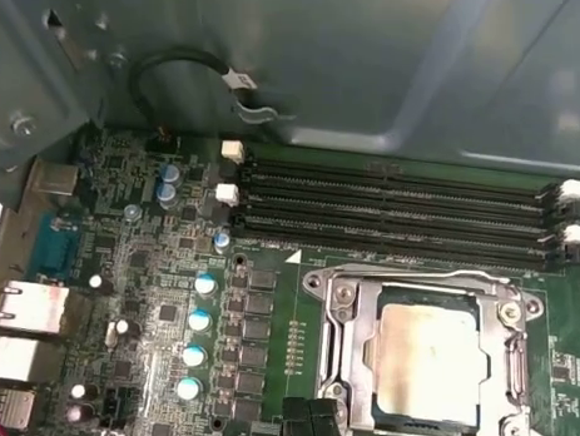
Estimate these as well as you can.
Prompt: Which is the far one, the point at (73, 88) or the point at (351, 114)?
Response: the point at (351, 114)

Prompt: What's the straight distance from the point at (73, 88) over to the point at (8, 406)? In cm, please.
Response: 11.5cm

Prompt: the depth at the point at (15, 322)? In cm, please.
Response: 17.0cm

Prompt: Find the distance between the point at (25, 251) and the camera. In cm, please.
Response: 19.1cm

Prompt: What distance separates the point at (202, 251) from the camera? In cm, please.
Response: 21.1cm

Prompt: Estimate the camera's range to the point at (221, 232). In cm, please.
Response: 21.2cm

